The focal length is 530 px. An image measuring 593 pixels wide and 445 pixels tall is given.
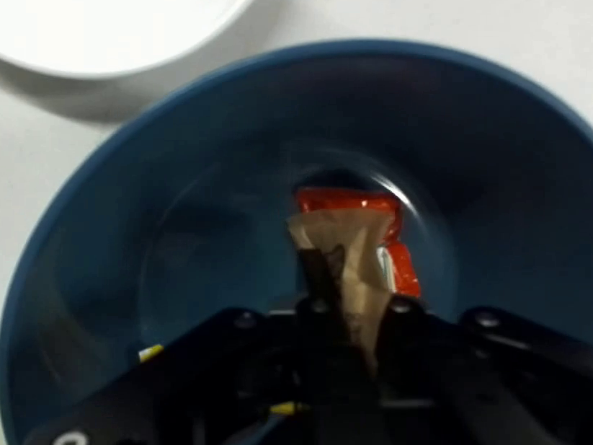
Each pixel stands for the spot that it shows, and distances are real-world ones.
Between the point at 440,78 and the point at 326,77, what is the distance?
0.024m

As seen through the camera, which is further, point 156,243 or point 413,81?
point 156,243

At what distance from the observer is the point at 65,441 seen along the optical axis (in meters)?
0.082

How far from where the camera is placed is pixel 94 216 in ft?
0.419

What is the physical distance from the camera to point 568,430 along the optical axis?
0.111 m

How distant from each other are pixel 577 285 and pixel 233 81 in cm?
11.9

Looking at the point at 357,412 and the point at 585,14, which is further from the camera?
the point at 585,14

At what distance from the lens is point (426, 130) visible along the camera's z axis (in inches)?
5.82

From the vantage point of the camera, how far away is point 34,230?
0.369 feet

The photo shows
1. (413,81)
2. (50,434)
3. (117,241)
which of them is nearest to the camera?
(50,434)

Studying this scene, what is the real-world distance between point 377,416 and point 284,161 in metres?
0.099

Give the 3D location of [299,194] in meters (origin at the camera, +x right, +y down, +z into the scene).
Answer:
(0.001, -0.009, 0.176)

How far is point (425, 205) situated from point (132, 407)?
0.125 m

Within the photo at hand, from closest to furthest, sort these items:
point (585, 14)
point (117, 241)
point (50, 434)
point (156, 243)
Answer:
point (50, 434), point (117, 241), point (156, 243), point (585, 14)

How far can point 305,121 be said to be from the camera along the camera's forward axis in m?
0.149

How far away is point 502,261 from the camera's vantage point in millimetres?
181

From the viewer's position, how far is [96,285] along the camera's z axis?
15.1 centimetres

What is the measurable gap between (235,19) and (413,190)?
80 millimetres

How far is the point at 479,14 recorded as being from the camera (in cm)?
18.8

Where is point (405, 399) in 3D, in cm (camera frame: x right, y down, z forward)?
(2.0, 3.3, 10.3)

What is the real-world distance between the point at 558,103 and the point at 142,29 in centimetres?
11.2

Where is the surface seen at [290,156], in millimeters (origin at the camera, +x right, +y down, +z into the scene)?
(-2, -21, 168)

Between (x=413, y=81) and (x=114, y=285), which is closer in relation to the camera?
(x=413, y=81)
